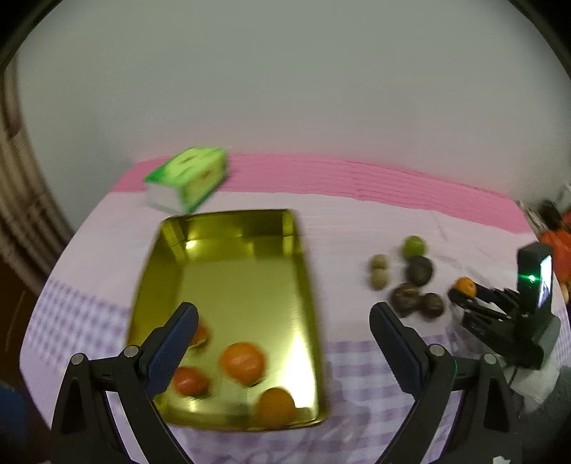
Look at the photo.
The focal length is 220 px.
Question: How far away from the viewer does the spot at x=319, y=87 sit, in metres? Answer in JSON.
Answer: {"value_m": 0.352}

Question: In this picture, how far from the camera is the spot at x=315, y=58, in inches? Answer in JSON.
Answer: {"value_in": 12.1}

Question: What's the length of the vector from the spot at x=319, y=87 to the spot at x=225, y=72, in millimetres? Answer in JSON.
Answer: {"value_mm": 193}

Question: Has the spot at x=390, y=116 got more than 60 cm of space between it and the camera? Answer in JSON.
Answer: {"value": false}

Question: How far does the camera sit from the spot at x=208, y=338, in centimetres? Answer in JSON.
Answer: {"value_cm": 20.0}

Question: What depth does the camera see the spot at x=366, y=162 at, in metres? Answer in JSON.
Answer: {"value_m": 0.455}

